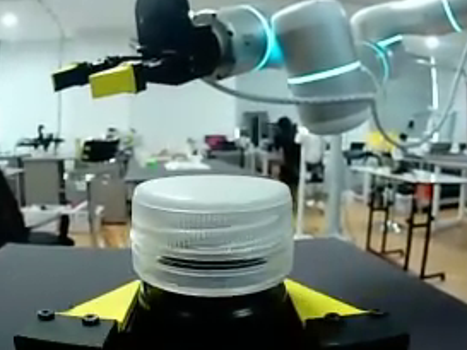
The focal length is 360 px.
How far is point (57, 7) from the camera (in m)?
3.492
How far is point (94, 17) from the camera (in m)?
3.904
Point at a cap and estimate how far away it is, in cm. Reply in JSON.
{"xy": [212, 231], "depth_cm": 8.1}
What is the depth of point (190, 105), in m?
4.611
